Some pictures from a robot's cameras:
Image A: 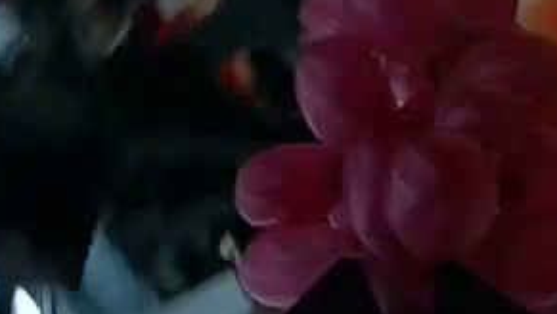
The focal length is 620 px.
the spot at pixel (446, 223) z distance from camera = 0.096 m
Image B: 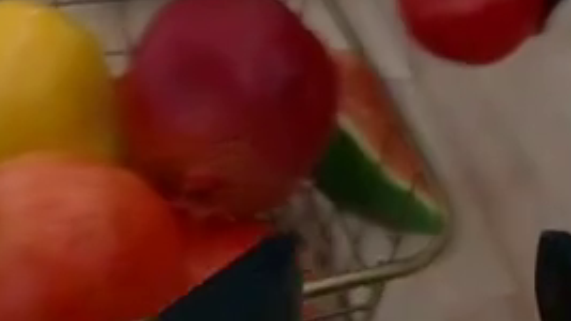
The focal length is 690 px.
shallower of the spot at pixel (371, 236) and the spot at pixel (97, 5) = the spot at pixel (371, 236)
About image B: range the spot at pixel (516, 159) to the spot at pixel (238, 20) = 0.243 m
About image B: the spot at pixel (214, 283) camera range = 0.086 m
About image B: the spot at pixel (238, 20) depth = 0.239 m
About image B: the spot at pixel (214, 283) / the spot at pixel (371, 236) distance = 0.289 m
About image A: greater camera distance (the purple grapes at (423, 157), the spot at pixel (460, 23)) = the spot at pixel (460, 23)
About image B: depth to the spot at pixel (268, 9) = 0.246 m
